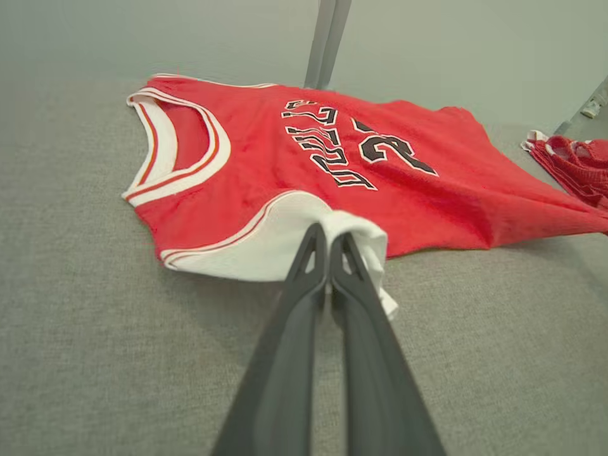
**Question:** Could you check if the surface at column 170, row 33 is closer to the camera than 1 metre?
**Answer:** Yes.

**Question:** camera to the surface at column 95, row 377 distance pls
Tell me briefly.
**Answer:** It's about 0.148 metres away.

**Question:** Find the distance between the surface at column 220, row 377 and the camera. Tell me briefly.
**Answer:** I'd estimate 0.159 metres.

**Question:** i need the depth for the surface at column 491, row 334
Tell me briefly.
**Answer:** 0.207 metres, roughly.

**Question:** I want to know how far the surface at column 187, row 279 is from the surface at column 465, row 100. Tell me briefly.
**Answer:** I get 0.915 metres.

